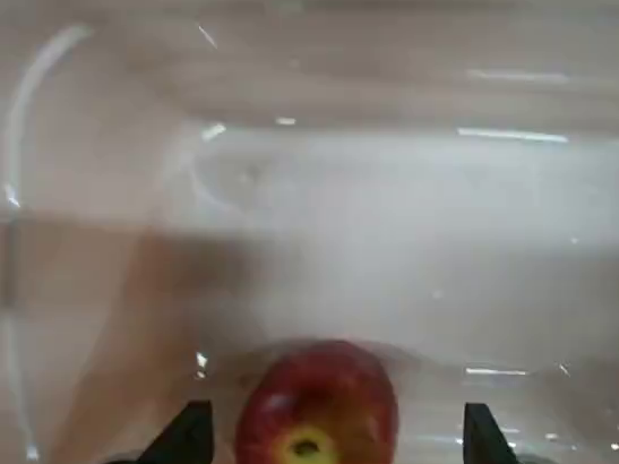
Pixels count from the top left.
the apple at (x=315, y=443) lateral side relative to the gripper:
left
the apple at (x=315, y=443) vertical offset from gripper line, end-effector frame (centimetres; positive means down):
3
